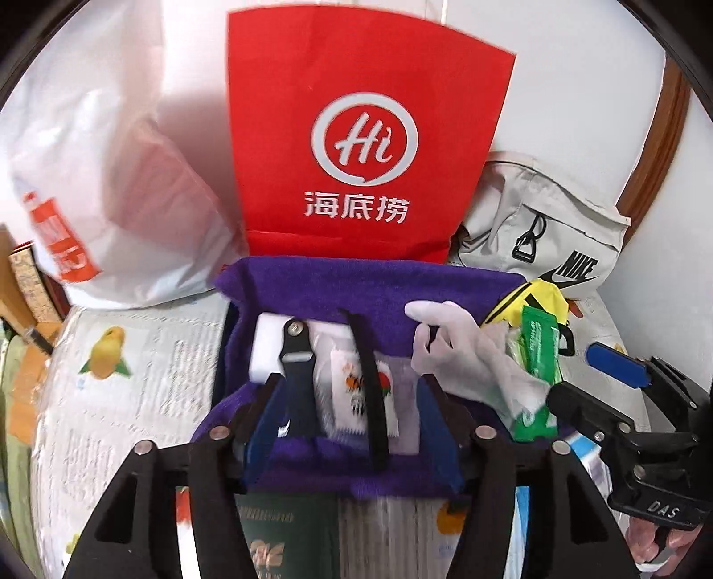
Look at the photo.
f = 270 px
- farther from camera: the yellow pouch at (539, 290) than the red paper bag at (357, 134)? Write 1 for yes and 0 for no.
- 1
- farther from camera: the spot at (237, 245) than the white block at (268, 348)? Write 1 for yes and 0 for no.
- 1
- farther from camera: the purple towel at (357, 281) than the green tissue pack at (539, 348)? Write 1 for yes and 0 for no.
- 1
